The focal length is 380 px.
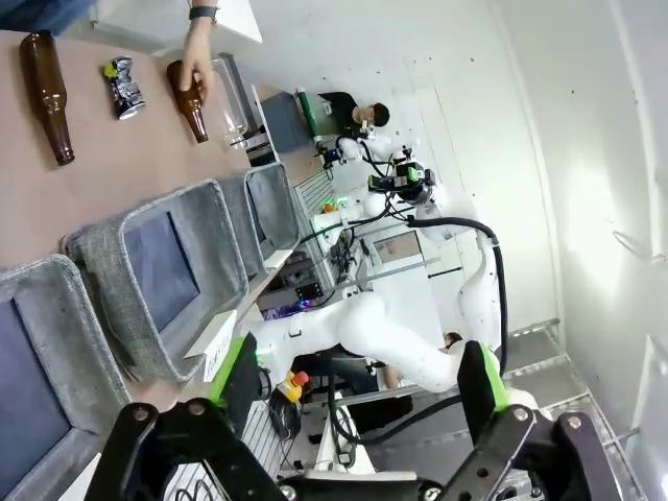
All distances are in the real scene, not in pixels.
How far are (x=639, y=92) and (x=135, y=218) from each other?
2.24 meters

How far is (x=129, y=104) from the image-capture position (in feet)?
1.71

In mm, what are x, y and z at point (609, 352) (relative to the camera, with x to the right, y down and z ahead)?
(2230, 780, 2430)

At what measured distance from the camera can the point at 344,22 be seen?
2.95 metres

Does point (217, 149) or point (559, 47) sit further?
point (559, 47)

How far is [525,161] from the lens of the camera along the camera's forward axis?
10.514ft

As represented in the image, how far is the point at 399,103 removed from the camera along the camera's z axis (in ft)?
10.54

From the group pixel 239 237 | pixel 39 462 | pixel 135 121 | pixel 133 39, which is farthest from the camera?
pixel 133 39

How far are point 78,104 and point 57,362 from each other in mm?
377

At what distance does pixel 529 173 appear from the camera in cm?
323.5

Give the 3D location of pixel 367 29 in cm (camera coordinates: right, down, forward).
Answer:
(30.3, -202.2, 296.4)

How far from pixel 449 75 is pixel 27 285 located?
348.1cm

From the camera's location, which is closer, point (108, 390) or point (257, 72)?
point (108, 390)

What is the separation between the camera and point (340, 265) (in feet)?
7.72

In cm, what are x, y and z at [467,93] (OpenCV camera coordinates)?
(120.8, -147.6, 308.1)

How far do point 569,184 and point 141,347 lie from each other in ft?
10.67

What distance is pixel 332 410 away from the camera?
1216 millimetres

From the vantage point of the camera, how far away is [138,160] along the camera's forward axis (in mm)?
577

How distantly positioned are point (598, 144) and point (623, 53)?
76.4cm

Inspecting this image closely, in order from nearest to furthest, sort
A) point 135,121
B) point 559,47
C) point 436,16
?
point 135,121 → point 559,47 → point 436,16

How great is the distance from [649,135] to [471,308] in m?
1.61

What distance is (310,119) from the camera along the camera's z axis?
1937 millimetres

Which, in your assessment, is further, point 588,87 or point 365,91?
point 365,91
